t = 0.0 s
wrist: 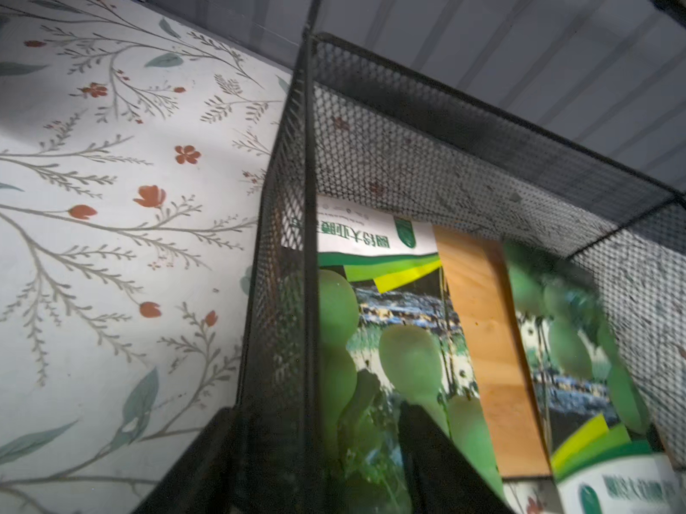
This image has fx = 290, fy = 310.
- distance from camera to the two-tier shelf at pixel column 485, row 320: 7 in
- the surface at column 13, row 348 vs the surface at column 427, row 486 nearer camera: the surface at column 427, row 486
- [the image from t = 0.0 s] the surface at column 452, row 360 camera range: 7 in
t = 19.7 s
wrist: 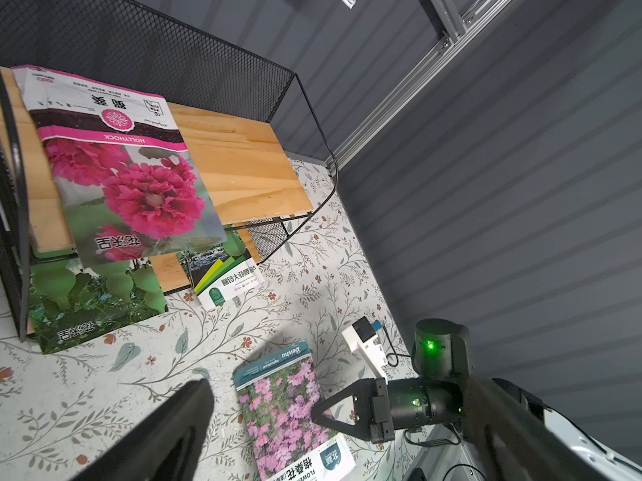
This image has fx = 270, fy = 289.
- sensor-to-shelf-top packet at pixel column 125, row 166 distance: 10 in
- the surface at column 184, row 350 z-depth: 14 in
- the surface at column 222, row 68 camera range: 13 in
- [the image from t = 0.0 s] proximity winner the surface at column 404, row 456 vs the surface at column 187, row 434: the surface at column 404, row 456
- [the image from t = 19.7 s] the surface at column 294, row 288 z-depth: 21 in
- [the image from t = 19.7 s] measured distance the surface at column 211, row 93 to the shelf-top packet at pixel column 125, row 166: 6 in
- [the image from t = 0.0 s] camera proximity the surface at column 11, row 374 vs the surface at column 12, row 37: the surface at column 11, row 374
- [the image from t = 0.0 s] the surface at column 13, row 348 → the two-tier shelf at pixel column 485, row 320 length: 9 in
